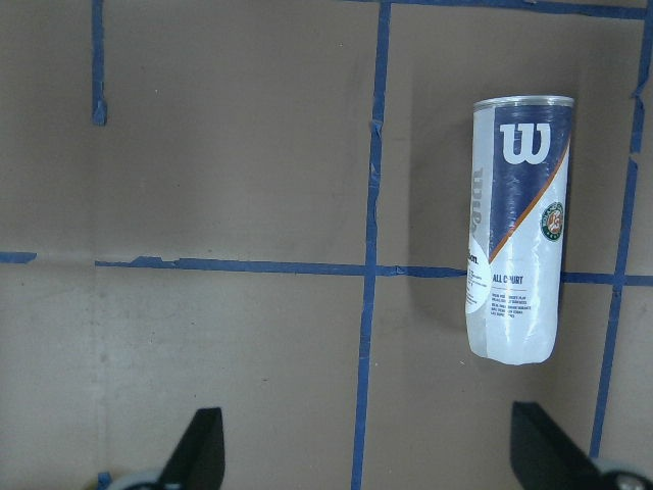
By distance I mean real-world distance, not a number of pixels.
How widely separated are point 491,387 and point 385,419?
108 millimetres

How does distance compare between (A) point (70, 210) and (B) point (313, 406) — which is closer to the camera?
(A) point (70, 210)

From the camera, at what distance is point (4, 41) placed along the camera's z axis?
1.305ft

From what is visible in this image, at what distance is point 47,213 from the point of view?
419 mm

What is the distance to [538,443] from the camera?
127 mm

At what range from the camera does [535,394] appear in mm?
463

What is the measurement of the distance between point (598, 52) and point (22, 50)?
0.502 metres

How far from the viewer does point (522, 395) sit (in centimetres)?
46.3

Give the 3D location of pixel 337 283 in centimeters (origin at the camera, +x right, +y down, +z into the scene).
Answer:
(0.4, 3.9, 43.9)

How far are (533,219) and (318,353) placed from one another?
0.224m

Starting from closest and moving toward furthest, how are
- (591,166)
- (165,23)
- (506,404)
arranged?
(165,23), (591,166), (506,404)

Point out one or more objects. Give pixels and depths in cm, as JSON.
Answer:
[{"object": "tube", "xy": [517, 230], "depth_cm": 36.9}]

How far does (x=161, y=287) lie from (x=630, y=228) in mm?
441

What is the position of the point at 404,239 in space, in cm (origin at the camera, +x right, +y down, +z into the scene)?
(6.6, -0.2, 43.6)

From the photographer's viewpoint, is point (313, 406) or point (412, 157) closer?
point (412, 157)

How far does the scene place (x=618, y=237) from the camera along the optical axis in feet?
1.459

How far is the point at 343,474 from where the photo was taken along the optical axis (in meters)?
0.466

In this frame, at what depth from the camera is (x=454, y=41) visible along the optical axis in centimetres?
41.3
